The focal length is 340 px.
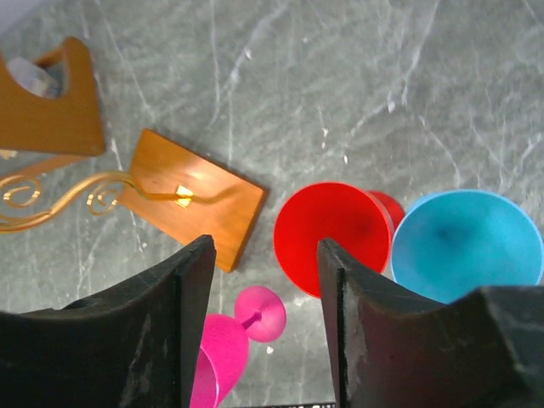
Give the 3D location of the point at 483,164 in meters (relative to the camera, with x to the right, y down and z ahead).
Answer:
(0.208, -0.038, 0.337)

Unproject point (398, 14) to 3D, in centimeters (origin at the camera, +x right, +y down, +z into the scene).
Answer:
(13.1, -20.5, 36.1)

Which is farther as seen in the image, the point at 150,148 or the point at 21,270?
the point at 21,270

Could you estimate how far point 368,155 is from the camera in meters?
0.38

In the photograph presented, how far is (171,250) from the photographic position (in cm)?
49.1

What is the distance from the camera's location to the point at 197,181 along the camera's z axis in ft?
1.46

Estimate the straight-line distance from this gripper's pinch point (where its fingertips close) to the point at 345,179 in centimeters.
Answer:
25.8

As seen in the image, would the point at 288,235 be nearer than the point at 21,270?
Yes

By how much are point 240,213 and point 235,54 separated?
21.0 cm

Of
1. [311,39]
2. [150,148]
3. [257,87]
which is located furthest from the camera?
[150,148]

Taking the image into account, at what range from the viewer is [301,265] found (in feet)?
0.85

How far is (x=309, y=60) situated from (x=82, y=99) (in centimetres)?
35.6

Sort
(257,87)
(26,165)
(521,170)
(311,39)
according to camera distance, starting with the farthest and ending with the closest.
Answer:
1. (26,165)
2. (257,87)
3. (311,39)
4. (521,170)

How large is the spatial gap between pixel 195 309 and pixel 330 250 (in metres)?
0.05

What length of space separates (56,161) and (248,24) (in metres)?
0.39

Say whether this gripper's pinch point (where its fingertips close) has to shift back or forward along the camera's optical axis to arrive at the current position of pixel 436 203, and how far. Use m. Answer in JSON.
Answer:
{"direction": "forward", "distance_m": 0.070}

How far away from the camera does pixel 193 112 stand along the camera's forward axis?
0.47 m

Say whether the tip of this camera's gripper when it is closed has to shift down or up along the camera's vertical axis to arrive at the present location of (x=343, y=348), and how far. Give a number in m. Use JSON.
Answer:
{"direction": "down", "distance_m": 0.023}

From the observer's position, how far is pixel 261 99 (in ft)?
1.40

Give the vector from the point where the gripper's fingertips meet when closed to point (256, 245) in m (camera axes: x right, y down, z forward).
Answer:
(-0.026, 0.040, 0.288)

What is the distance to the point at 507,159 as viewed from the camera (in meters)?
0.33

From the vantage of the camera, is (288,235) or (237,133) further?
(237,133)

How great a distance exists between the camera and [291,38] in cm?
40.8

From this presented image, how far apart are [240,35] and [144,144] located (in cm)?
20.1

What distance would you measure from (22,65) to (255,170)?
1.367 feet

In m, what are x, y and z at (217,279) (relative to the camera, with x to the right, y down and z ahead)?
(-0.085, 0.107, 0.462)

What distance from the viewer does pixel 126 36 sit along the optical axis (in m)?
0.51
